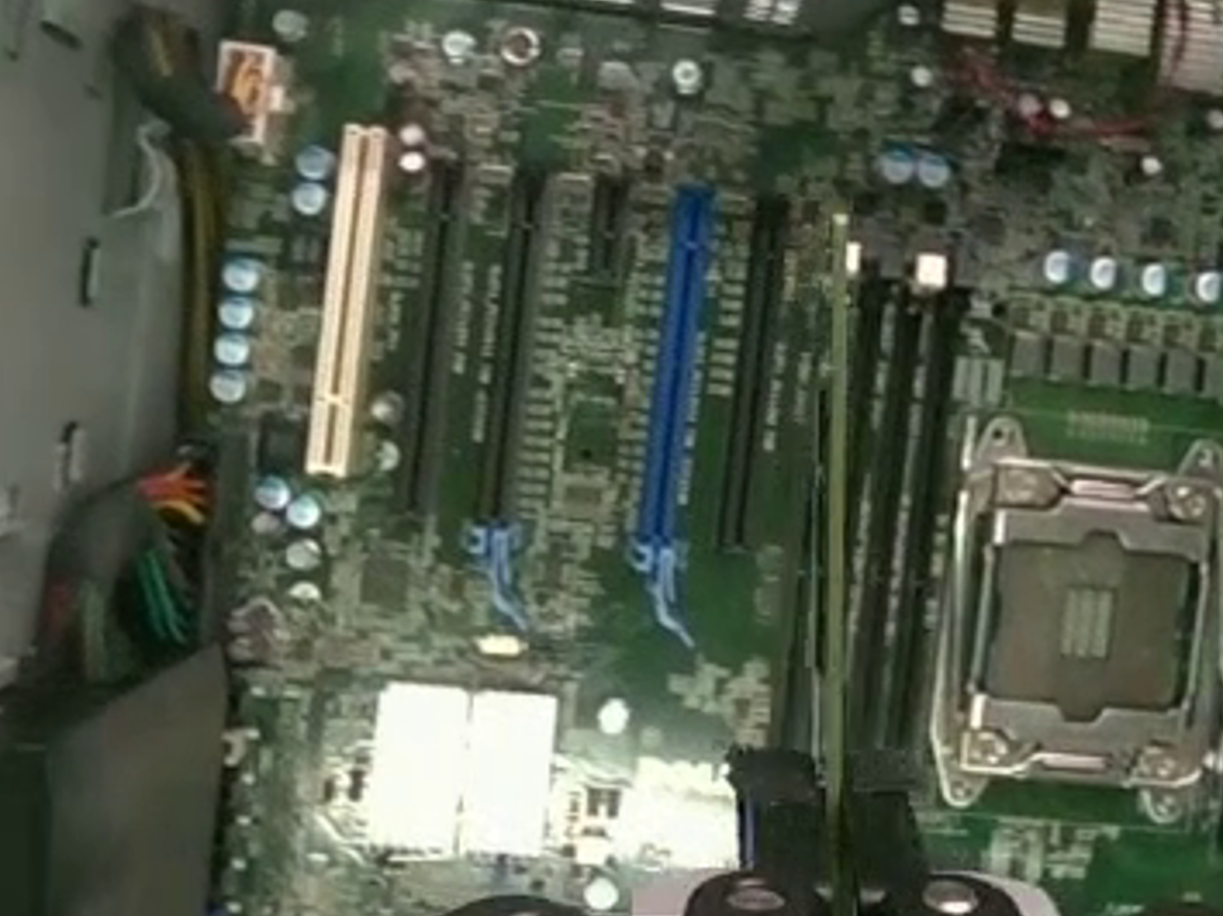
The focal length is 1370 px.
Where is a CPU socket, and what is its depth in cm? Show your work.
Location: (1089, 572)
Opposite edges: (1075, 781), (1099, 468)
Size in pixels = √((1099 - 1075)² + (781 - 468)²) = 314 px
Physical size ≈ 8.3 cm
Distance from the camera = focal length · physical size / size in pixels = 1370 · 8.3 / 314 = 36.2 cm
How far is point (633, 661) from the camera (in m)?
0.353
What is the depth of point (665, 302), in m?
0.343
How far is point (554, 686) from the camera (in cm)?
35.1
